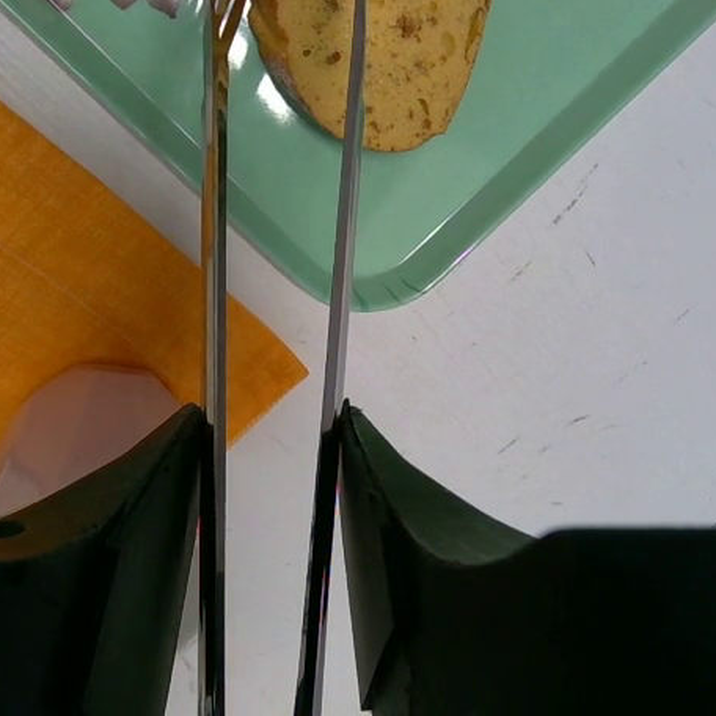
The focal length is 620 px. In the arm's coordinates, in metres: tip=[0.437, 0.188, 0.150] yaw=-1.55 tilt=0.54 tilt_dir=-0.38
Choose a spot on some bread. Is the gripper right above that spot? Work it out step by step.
Bread: at (415, 43)
Going straight down, the gripper lands at: (216, 274)
Gap right in the image ≈ 0.071 m
Gap up in the image ≈ 0.091 m
Image right, in the arm's axes = (cos(yaw), sin(yaw)) = (cos(-1.55), sin(-1.55)) = (0.021, -1.000)
Image up, in the arm's axes = (-sin(yaw), cos(yaw)) = (1.000, 0.021)
Move = gap right * image right + gap up * image up = 0.071 * (0.021, -1.000) + 0.091 * (1.000, 0.021) = (0.092, -0.069) m
Goal = tip + move = (0.437, 0.188) + (0.092, -0.069) = (0.529, 0.119) m
Distance to move = sqrt(0.092^2 + (-0.069)^2) = 0.115 m
Lined up (within 0.02 m)? 0.115 >= 0.02, so no
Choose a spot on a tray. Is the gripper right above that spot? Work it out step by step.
Tray: at (547, 105)
Going straight down, the gripper lands at: (216, 274)
Gap right in the image ≈ 0.145 m
Gap up in the image ≈ 0.069 m
Image right, in the arm's axes = (cos(yaw), sin(yaw)) = (cos(-1.55), sin(-1.55)) = (0.021, -1.000)
Image up, in the arm's axes = (-sin(yaw), cos(yaw)) = (1.000, 0.021)
Move = gap right * image right + gap up * image up = 0.145 * (0.021, -1.000) + 0.069 * (1.000, 0.021) = (0.072, -0.144) m
Goal = tip + move = (0.437, 0.188) + (0.072, -0.144) = (0.509, 0.044) m
Distance to move = sqrt(0.072^2 + (-0.144)^2) = 0.161 m
Lined up (within 0.02 m)? 0.161 >= 0.02, so no
